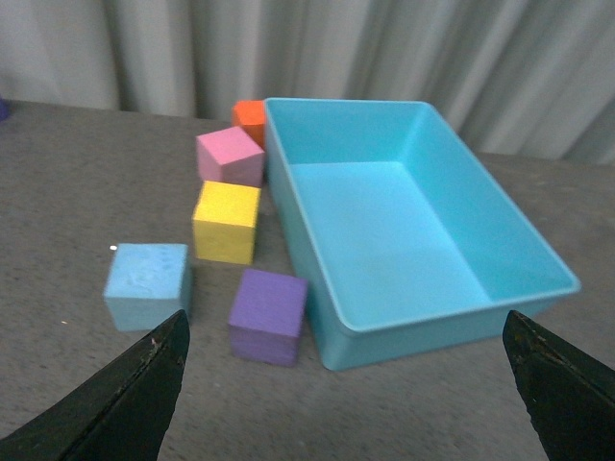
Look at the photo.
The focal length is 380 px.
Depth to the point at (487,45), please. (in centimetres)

56.2 cm

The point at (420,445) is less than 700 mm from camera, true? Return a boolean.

True

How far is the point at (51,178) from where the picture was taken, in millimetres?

458 mm

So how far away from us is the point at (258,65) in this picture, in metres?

0.567 m

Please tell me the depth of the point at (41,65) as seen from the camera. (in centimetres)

52.0 cm

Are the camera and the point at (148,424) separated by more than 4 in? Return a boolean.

False

